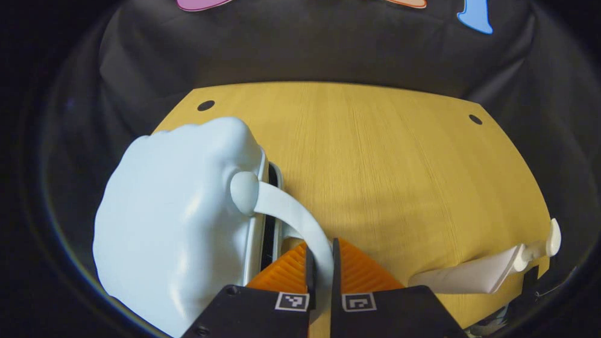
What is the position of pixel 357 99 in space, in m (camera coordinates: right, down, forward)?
(0.153, -0.219, 0.482)

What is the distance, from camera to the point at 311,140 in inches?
15.39

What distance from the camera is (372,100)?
0.48 meters

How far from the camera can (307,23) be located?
36.8cm

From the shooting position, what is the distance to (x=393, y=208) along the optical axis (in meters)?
0.28

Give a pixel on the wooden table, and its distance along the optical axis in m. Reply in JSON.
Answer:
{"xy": [388, 164], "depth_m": 0.340}

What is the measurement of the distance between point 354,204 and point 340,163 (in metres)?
0.10

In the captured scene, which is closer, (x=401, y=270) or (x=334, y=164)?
(x=401, y=270)

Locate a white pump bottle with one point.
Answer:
[485,270]

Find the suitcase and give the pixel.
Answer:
(173, 225)

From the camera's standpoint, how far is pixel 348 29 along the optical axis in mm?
375

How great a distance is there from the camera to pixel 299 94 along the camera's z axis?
1.650 ft

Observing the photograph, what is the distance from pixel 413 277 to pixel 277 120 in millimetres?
442

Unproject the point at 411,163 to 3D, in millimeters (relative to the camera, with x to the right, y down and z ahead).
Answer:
(219, -11, 337)

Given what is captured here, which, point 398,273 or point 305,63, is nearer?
point 398,273

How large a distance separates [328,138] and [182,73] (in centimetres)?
57.5

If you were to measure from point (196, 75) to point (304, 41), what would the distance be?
383 mm

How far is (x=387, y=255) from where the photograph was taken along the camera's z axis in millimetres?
238

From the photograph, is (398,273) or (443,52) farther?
(443,52)

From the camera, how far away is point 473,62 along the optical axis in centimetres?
34.9
